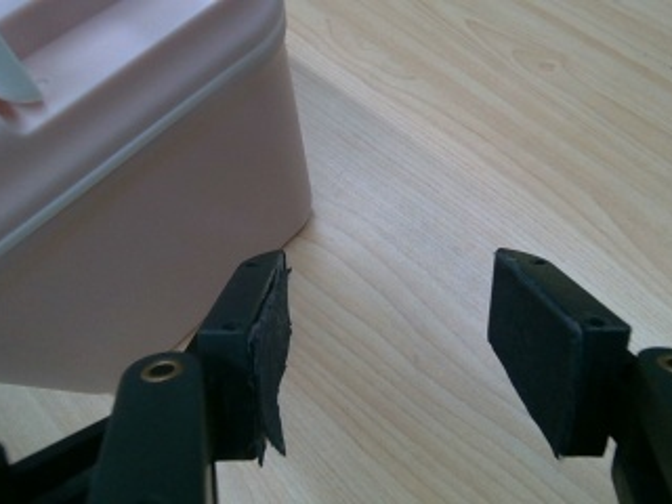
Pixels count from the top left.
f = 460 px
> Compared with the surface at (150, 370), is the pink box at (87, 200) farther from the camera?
Yes
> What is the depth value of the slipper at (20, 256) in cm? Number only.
Slipper not visible
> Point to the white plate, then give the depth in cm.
No white plate visible
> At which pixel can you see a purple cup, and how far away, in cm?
Purple cup not found
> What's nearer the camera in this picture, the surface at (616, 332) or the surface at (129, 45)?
surface at (616, 332)
